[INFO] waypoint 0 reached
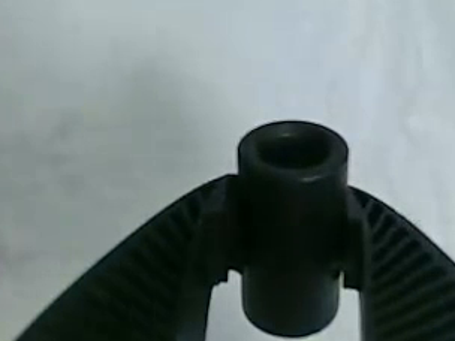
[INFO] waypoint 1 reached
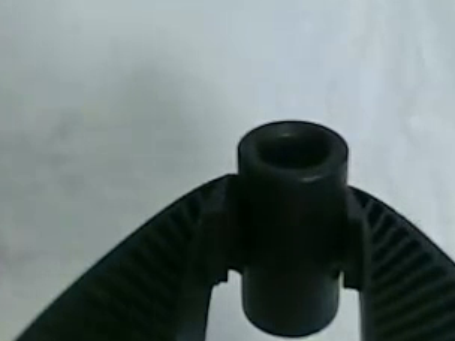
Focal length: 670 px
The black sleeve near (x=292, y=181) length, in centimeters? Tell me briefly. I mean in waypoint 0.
Roughly 4.3 cm.
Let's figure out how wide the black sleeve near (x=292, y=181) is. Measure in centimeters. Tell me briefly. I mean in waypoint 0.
Somewhere near 2.4 cm.
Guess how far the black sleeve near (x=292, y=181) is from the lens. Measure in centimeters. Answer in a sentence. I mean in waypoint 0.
I'd say 12.0 cm.
